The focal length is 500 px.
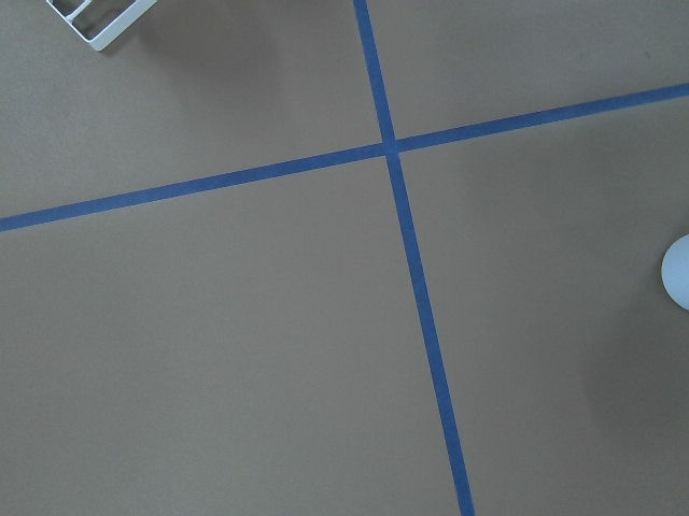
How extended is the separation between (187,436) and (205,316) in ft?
0.291

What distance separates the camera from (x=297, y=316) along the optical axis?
1.216 feet

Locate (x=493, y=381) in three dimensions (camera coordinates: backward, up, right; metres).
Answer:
(-0.365, -0.088, 0.109)

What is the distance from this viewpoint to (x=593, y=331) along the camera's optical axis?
0.365m

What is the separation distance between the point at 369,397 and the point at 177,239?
186mm

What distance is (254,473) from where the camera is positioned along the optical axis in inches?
14.33

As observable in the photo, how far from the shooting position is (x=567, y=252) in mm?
369

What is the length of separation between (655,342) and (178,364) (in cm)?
35.0

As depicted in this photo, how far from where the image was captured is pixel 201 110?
1.254 feet

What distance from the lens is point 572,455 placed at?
0.360 m

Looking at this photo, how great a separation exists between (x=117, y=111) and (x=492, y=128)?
0.938 feet

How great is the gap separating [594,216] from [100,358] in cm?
38.2

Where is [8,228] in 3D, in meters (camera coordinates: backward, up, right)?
(-0.379, 0.024, -0.256)

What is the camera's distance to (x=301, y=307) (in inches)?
14.61

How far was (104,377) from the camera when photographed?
37.1cm

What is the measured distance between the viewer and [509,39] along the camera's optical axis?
381mm

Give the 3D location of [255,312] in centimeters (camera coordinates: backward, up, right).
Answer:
(-37.1, -3.9, -6.6)

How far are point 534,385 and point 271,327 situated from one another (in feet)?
0.645
